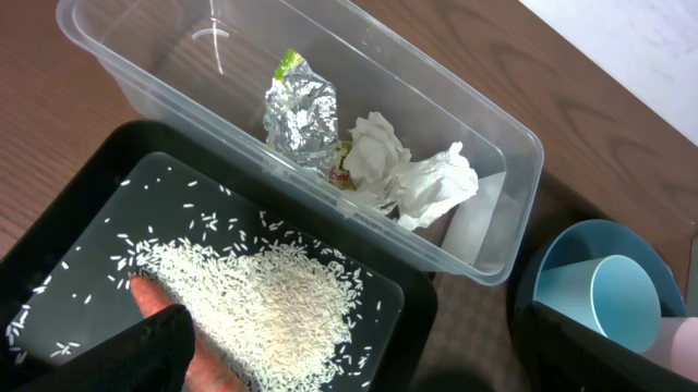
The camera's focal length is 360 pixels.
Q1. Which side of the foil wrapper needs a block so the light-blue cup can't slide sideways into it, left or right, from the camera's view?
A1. right

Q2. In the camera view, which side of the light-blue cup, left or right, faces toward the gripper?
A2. left

